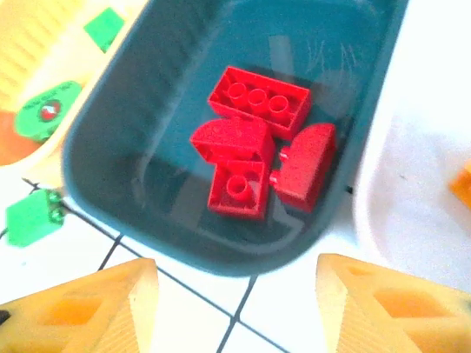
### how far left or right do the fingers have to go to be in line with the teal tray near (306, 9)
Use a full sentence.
Compared with the fingertips, the teal tray near (306, 9) sits off to the side by 61 mm to the right.

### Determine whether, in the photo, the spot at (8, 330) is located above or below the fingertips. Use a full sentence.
In the photo, the spot at (8, 330) is below the fingertips.

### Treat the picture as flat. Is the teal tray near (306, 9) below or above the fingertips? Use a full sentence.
The teal tray near (306, 9) appears above the fingertips in the picture.

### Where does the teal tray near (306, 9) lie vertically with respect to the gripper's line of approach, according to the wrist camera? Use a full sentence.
Aligning the fingers with the teal tray near (306, 9), as seen in the wrist camera, takes a vertical move of 49 mm up.

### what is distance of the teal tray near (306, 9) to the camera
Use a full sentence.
The range from the camera to the teal tray near (306, 9) is 278 mm.

